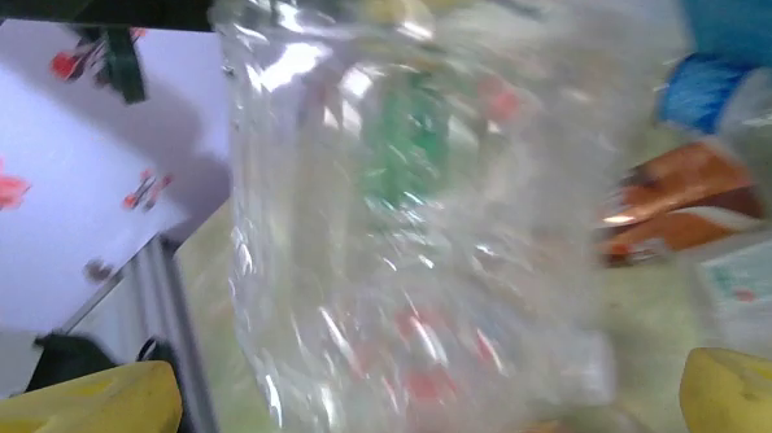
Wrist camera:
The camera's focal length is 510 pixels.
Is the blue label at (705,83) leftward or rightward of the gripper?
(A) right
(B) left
A
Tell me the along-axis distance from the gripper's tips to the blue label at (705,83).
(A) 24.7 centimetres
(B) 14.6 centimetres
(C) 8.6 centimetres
A
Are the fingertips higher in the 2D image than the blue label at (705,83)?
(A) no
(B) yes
A
